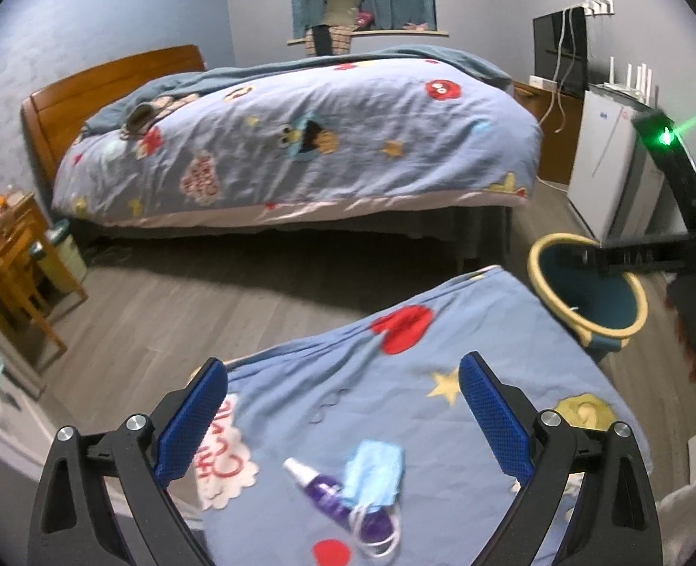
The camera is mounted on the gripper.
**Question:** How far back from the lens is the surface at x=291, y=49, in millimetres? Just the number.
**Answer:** 2355

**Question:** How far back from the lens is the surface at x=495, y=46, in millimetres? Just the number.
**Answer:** 1846

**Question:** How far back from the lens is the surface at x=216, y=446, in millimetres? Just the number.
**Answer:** 270

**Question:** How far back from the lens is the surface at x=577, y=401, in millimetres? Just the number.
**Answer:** 267

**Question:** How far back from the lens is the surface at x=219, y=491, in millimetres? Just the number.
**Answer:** 232

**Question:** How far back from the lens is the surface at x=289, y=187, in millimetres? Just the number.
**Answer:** 651

